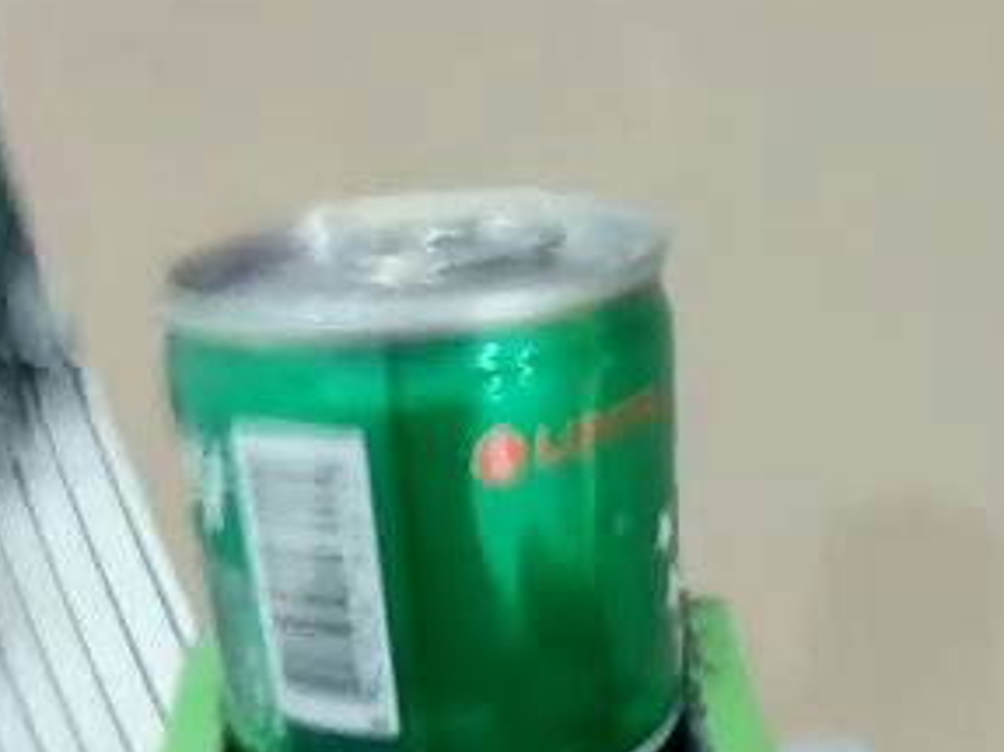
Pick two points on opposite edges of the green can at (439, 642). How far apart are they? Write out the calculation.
Real span ≈ 5.1 cm
Endpoints: (224, 653), (678, 631)
Span in the image = √((678 − 224)² + (653 − 631)²) = 455 px
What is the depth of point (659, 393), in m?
0.14
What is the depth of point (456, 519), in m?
0.12
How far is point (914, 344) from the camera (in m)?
0.37
